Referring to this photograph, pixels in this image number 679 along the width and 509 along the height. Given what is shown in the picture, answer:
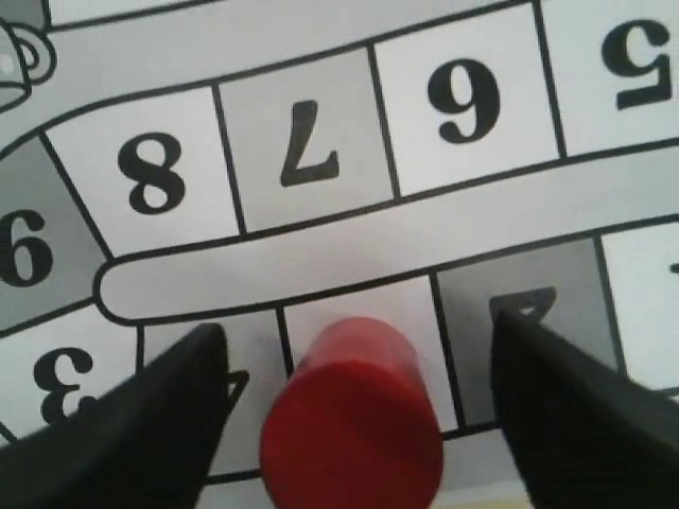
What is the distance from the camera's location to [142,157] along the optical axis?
155 millimetres

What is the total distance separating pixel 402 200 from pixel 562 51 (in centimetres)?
6.0

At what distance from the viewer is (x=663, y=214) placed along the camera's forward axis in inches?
5.69

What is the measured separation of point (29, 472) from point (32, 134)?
0.126 m

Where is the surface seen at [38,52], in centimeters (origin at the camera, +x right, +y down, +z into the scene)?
(-8.9, -5.4, 15.7)

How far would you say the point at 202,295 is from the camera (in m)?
0.154

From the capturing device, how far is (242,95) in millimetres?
153

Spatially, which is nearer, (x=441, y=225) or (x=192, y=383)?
(x=192, y=383)

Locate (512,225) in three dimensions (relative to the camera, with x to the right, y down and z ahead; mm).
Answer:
(49, -2, 147)

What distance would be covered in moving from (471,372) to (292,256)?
0.061 m

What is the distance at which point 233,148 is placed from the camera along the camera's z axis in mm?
153

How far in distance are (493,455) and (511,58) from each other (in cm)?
11.1

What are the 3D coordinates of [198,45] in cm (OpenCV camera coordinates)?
(-4.1, -5.5, 15.3)

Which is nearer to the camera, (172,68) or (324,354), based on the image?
(324,354)

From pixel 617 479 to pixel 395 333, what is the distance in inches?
3.02

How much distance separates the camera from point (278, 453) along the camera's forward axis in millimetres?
96

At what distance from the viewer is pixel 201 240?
0.154m

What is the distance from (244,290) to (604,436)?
0.338ft

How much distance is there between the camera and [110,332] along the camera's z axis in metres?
0.156

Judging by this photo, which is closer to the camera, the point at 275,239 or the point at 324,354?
the point at 324,354

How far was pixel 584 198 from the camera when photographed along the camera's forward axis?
0.479 feet
